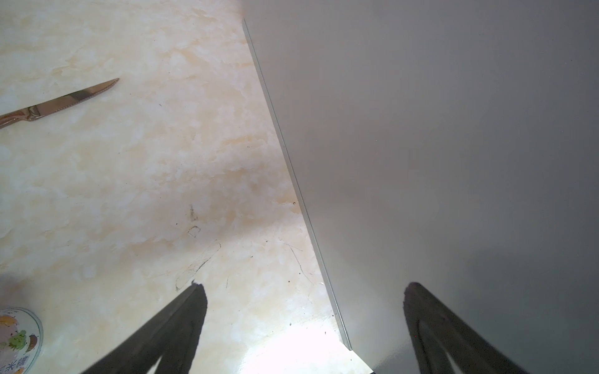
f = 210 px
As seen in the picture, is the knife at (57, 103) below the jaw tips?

No.

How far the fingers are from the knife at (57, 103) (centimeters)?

Approximately 42.8cm.

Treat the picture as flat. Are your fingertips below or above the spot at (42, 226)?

Below.

